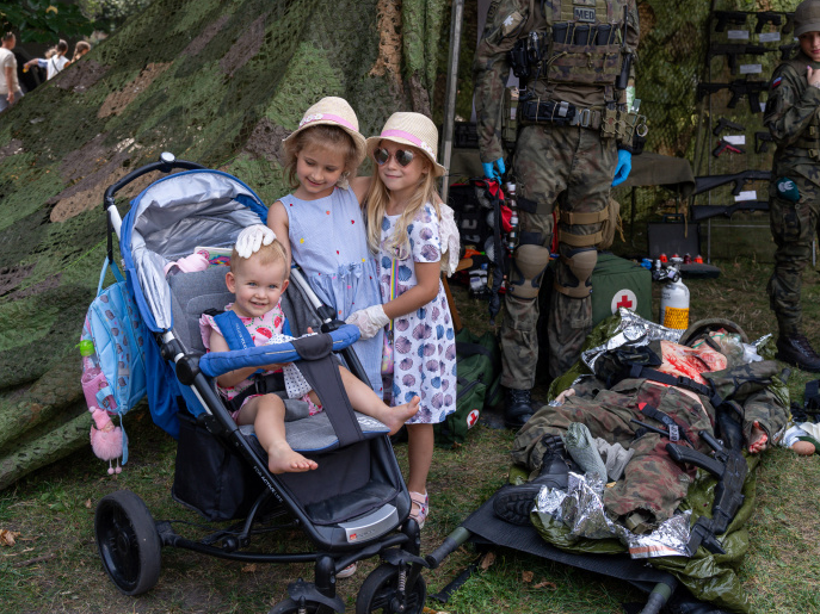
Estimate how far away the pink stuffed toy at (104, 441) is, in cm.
290.8
